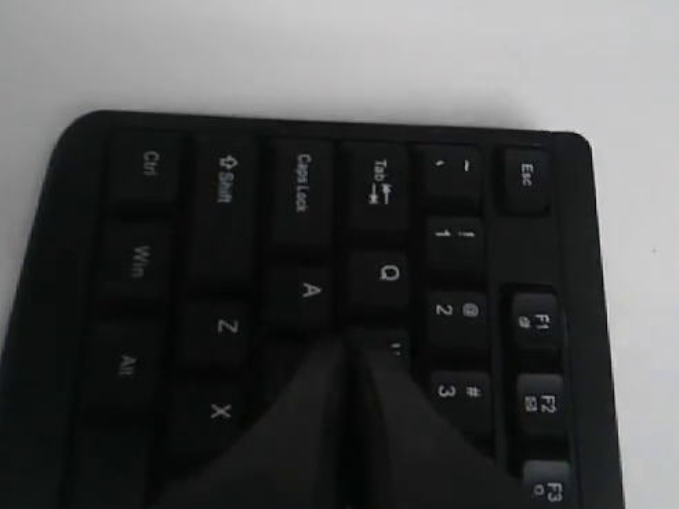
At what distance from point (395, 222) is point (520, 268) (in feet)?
0.109

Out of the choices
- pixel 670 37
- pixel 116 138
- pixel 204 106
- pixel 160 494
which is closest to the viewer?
pixel 160 494

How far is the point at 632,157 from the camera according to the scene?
203 millimetres

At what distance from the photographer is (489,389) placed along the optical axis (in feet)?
0.517

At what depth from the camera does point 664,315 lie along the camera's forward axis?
0.192 metres

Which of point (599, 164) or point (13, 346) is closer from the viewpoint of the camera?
point (13, 346)

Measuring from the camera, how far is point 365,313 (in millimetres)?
161

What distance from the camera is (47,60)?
0.188 m

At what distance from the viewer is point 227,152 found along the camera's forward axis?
0.167 meters

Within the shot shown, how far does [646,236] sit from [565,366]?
0.058 meters

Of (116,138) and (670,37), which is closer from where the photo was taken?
(116,138)

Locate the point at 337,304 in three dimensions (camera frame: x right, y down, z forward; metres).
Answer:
(0.000, 0.012, 0.162)

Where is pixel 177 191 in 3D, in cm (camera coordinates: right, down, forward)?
(-3.9, -1.5, 16.4)

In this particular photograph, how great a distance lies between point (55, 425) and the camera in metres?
0.151

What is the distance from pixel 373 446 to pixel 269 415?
1.4cm

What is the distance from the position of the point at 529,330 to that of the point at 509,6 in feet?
0.353

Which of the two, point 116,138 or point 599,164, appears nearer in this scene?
point 116,138

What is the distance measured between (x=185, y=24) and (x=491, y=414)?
13.6 cm

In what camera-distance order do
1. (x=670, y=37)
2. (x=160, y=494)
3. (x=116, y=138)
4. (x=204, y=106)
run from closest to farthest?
1. (x=160, y=494)
2. (x=116, y=138)
3. (x=204, y=106)
4. (x=670, y=37)

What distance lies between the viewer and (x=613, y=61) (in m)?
0.210

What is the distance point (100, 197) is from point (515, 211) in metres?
0.103

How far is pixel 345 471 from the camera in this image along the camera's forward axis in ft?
0.337

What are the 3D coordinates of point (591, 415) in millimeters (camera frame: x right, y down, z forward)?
(59, 38, 161)
